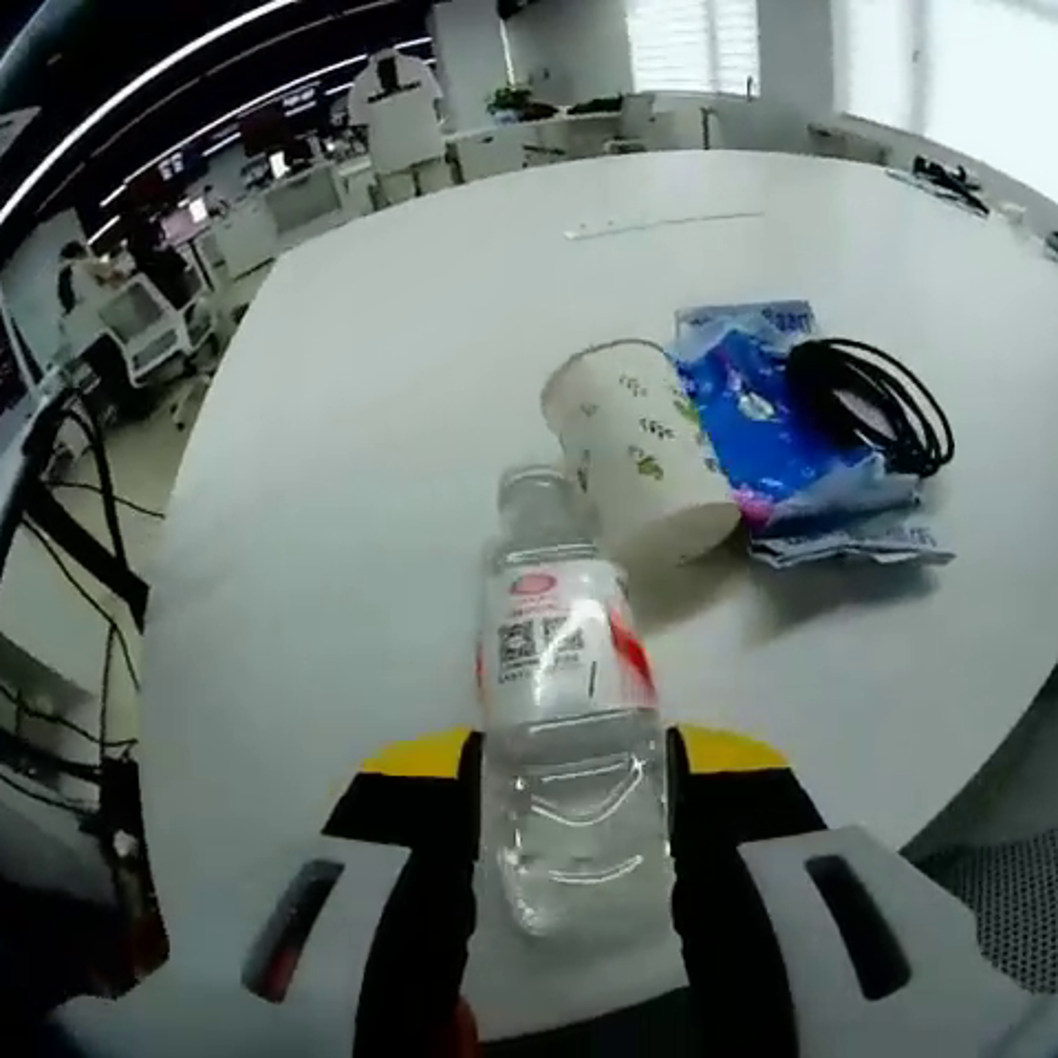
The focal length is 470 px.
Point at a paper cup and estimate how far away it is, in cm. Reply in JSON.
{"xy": [624, 419], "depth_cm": 17.5}
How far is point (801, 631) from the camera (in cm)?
17.8
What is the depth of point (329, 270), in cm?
55.4
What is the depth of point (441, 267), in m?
0.457
